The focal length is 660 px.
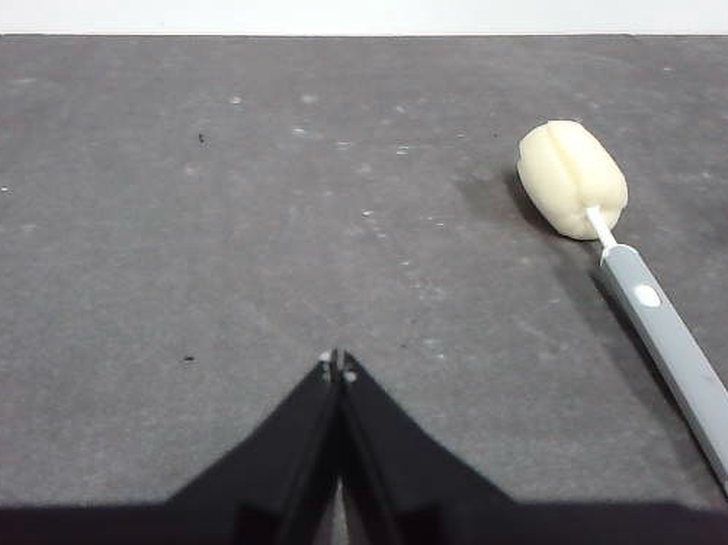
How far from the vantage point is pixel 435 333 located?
0.326 metres

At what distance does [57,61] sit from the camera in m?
0.607

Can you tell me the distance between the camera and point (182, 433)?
264mm

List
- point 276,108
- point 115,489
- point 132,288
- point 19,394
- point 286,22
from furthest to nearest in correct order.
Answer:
point 286,22
point 276,108
point 132,288
point 19,394
point 115,489

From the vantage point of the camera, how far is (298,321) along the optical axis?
32.6cm

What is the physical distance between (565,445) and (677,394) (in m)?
0.059

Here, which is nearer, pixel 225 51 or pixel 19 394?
pixel 19 394

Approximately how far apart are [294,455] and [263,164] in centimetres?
39.0

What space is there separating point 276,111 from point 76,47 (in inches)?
9.90

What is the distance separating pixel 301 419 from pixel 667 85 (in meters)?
0.669

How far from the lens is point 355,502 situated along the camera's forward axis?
0.105 meters

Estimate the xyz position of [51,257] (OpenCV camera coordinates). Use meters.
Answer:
(-0.170, -0.008, 0.353)

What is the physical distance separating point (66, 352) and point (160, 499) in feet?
0.312

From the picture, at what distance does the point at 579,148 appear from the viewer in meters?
0.401

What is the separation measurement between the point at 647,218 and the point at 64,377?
35.9 centimetres

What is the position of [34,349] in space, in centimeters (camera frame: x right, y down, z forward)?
(-14.9, 3.5, 29.6)

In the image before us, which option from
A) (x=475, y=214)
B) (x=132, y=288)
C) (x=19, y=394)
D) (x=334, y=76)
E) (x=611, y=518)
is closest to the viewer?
(x=611, y=518)

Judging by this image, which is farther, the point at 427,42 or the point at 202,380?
the point at 427,42

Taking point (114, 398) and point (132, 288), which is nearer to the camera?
point (114, 398)

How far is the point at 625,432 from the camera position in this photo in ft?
0.932

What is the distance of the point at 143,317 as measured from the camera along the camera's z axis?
0.319 meters

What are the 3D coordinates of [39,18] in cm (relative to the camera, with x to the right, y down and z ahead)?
(-33.1, -26.0, 65.4)

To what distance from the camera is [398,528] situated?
75 mm
